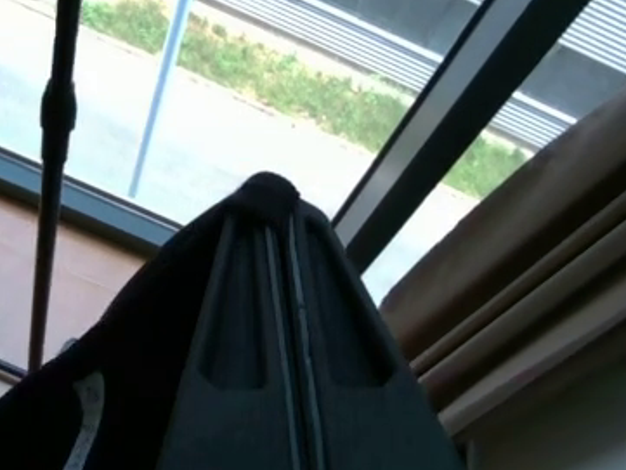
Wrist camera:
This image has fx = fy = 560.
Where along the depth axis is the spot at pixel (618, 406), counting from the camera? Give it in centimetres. 102.0 cm.
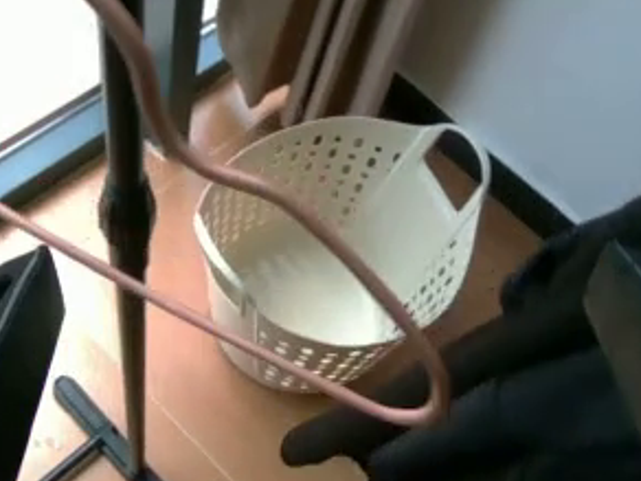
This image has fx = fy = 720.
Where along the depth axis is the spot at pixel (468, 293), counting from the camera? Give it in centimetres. 143.8 cm.
